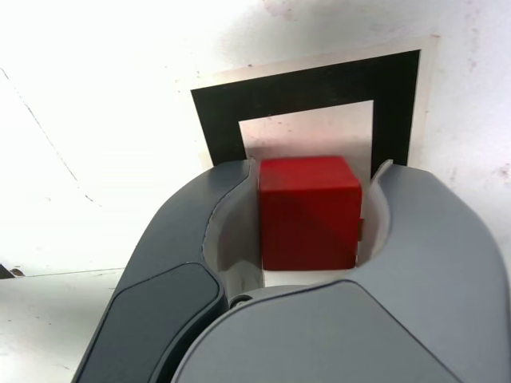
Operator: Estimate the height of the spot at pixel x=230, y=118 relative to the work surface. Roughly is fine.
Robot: 0 centimetres
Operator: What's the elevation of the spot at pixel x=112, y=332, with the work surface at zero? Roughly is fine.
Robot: 10 centimetres
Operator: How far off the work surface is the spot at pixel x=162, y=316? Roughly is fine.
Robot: 10 centimetres
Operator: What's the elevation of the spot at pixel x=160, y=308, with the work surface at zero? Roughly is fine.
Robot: 10 centimetres
